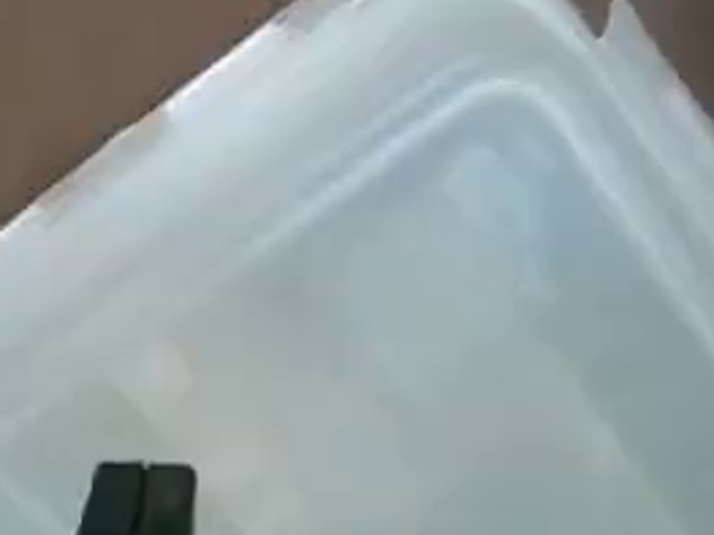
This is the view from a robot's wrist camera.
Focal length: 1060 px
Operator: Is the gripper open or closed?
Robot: It appears closed.
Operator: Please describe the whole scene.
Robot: A pale, whitish object with a smooth, glossy surface, resembling a plastic container or lid, fills most of the view, with its rounded corner near the top. A plain brown surface is visible beyond its edges in the upper corners. Two dark gripper tips appear side by side at the lower left.
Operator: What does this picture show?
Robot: The picture shows a close, slightly blurred view of a pale, translucent object with a rounded corner and a raised rim, resembling a plastic container or lid, against a brown background.
Operator: Please tell me whether the spot at column 175, row 365 or the spot at column 435, row 528 is farther from the camera.
Robot: spot at column 435, row 528
Operator: Checking: how far is the spot near column 419, row 408 from my camera right now? (Unit: cm) Just the number.
Robot: 23.7
